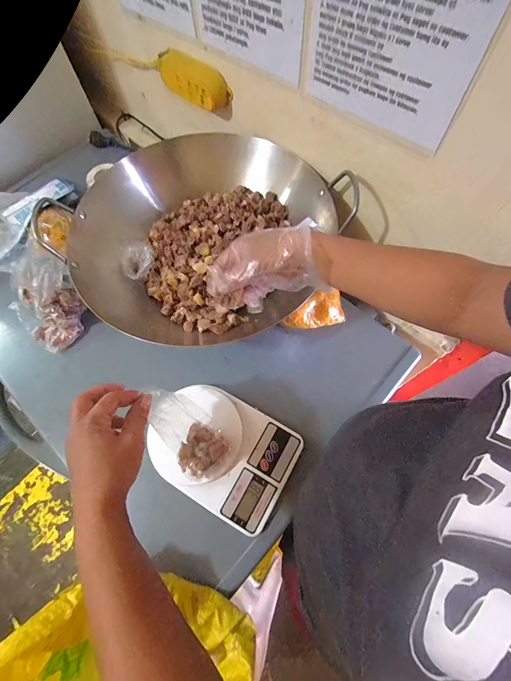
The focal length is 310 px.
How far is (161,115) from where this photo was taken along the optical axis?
2.597 ft

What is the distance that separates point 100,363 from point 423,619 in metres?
0.546

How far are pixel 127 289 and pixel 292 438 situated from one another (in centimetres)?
37.2

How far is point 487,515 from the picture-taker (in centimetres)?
17.8

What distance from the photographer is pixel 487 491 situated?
187 millimetres

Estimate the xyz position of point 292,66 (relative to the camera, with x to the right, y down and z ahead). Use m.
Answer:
(0.054, -0.399, 0.448)

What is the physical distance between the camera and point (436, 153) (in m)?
0.385

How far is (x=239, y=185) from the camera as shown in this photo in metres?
0.609

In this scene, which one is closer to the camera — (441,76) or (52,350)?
(441,76)

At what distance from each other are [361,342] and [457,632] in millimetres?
422

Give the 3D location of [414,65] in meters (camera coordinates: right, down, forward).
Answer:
(0.178, -0.309, 0.346)

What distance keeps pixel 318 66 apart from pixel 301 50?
1.31 inches

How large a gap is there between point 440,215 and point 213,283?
1.080ft

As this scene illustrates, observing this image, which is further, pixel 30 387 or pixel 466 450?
pixel 30 387

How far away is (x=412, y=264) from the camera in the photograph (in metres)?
0.323

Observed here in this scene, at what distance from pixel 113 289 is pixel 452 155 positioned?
1.715 feet

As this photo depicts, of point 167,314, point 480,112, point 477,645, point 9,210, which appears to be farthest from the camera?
point 9,210

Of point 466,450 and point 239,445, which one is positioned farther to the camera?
point 239,445

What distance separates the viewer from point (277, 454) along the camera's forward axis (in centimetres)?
45.5

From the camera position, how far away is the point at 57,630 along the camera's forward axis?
0.313 metres

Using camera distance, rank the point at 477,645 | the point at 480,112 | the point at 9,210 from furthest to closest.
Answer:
1. the point at 9,210
2. the point at 480,112
3. the point at 477,645

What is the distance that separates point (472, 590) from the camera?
0.527 feet

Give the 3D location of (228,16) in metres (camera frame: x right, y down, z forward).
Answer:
(-0.041, -0.493, 0.469)
